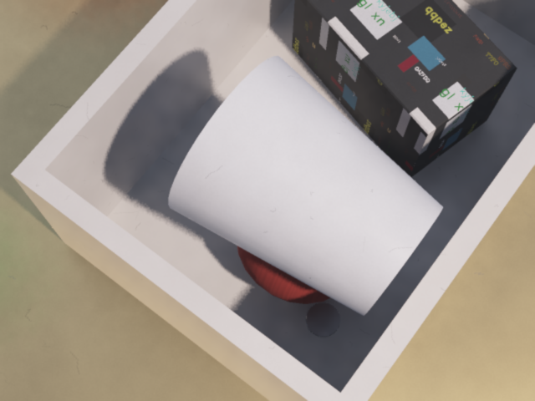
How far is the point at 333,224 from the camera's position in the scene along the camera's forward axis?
389 millimetres

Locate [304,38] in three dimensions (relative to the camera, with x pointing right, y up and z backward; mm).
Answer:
(23, 101, -555)

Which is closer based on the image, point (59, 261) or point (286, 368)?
point (286, 368)

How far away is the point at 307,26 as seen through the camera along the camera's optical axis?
539 millimetres

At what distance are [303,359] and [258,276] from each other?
6.9 centimetres

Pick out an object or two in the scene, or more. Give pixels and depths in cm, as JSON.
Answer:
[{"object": "cup", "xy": [303, 189], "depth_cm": 38.8}]

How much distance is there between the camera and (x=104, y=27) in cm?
59.4

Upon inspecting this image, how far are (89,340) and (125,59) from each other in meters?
0.17

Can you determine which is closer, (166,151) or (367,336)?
(367,336)

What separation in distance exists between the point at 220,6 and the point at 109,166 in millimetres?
109

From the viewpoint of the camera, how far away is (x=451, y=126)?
511mm

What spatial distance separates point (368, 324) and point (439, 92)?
0.466ft

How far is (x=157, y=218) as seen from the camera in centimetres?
54.8

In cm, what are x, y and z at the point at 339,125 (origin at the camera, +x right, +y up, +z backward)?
(3.3, 3.4, -40.5)

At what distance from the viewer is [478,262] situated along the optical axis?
54.2 cm

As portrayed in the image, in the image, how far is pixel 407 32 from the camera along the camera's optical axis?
506mm

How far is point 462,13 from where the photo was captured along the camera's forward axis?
0.51 m

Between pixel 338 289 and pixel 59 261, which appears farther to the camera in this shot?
pixel 59 261
